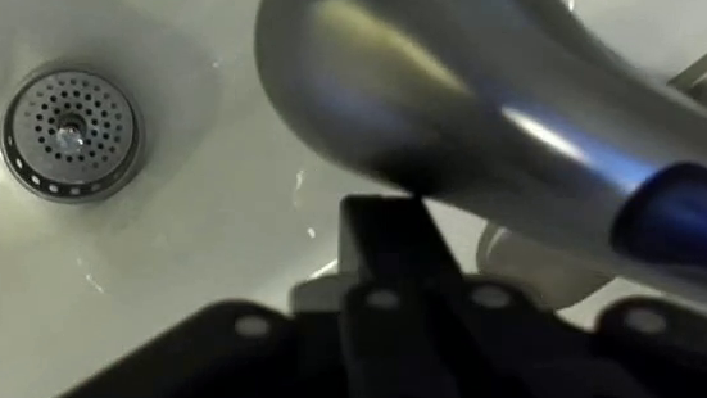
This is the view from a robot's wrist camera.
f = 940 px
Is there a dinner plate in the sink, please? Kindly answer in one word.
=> No
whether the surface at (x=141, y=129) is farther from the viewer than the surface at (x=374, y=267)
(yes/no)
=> Yes
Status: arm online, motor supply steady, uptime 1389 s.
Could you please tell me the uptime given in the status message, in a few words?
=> 1389 s
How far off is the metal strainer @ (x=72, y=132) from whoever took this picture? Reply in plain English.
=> Estimated at 0.534 m.
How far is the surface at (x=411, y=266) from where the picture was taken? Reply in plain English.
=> About 0.144 m from the camera.
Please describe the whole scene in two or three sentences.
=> The camera looks down into a light-coloured sink with a round, perforated metal strainer in its drain. A blurry, silvery faucet reaches in from the right. A black gripper is in the foreground at the bottom.
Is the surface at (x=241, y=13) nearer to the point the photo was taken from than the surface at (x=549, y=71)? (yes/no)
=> No
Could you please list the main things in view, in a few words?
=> Sink, drain strainer, metal faucet, black gripper
